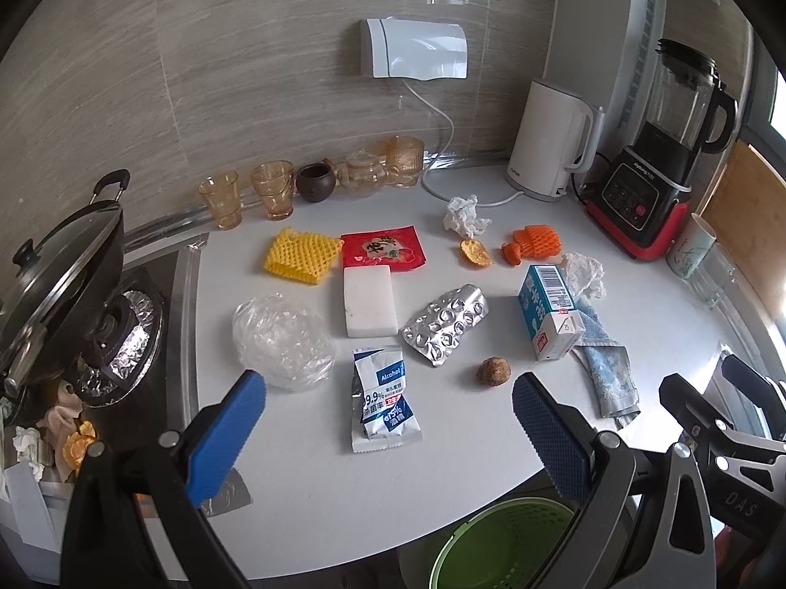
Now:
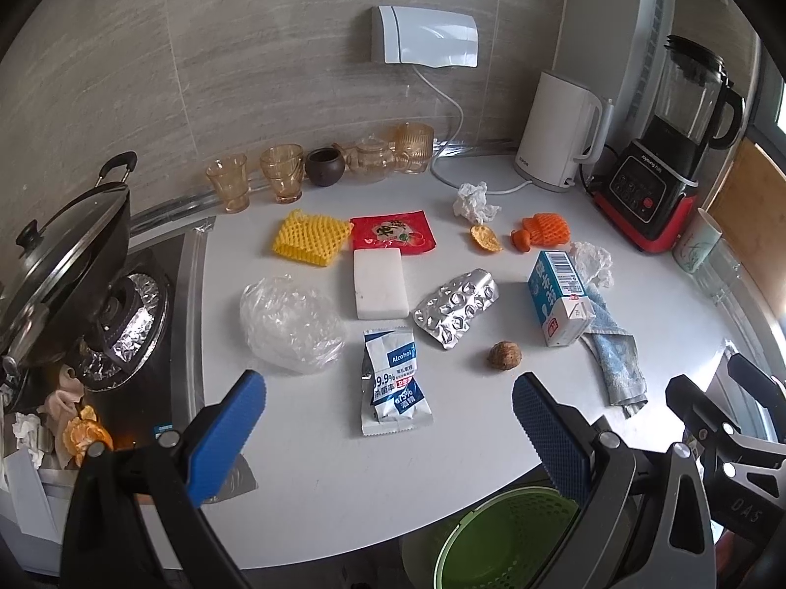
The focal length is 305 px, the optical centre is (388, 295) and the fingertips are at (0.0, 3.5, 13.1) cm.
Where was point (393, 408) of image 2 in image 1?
[382, 425]
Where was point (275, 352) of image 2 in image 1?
[266, 370]
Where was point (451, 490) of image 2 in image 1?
[442, 504]
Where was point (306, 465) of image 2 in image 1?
[299, 481]
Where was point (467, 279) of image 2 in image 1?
[456, 295]
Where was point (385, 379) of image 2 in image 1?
[374, 397]
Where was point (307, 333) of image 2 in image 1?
[298, 352]
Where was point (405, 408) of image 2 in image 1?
[395, 425]
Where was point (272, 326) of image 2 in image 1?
[263, 346]
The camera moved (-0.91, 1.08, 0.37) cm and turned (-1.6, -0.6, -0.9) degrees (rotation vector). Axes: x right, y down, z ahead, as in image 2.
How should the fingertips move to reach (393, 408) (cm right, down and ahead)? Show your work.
In image 1: (382, 425)
Lens distortion: small
With the camera's turn undone = (382, 425) rotated by (1.6, 0.6, 0.9) degrees = (383, 415)
Parallax in x = 383 - 393 = -10 px
Pixels from centre = 383 - 388 = -5 px
Depth = (focal length × move right - pixels from centre × move ahead) / parallax = (305 × (-0.91) - (-5) × 0.37) / (-10) = (-277.55 - (-1.85)) / (-10) = -275.7 / (-10) = 27.6 cm
Right of the camera ≈ 0.5 cm
Down from the camera ≈ 10.8 cm
Offset = (right, down, depth) - fingertips = (0.5, 10.8, 27.6) - (0.0, 3.5, 13.1) = (0.5, 7.3, 14.5) cm
Between the fingers? no
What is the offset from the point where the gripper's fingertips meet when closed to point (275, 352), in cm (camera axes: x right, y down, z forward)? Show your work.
In image 1: (266, 370)
Lens distortion: small
With the camera's turn undone = (266, 370) rotated by (1.6, 0.6, 0.9) degrees = (269, 359)
Parallax in y = 359 - 352 = 7 px, too small to triangulate
Depth by eye ≈ 29.9 cm
Right of the camera ≈ -11.8 cm
Down from the camera ≈ 6.0 cm
Offset = (right, down, depth) - fingertips = (-11.8, 6.0, 29.9) - (0.0, 3.5, 13.1) = (-11.8, 2.5, 16.8) cm
Between the fingers? no
